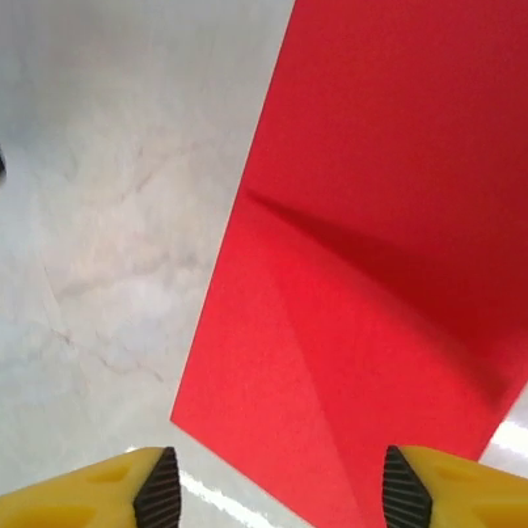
Left or right of the gripper: the red paper sheet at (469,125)?
Right.

Should the gripper go up or down in the onboard camera view so it's aimed squarely at the red paper sheet?
Up.

how much further does the gripper need to advance to be level with the red paper sheet
5.9 centimetres.

